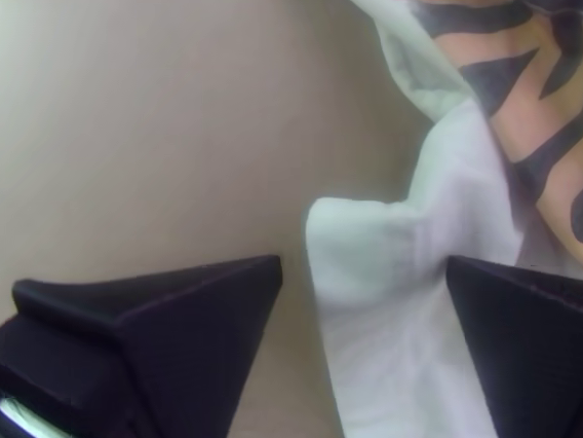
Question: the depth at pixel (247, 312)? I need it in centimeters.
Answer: 9

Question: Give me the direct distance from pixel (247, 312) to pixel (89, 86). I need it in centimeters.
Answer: 14

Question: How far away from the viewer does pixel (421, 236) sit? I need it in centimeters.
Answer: 10

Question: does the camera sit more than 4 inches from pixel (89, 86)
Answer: yes

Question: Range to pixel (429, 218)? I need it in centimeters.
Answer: 9

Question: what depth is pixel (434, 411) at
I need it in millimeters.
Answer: 112

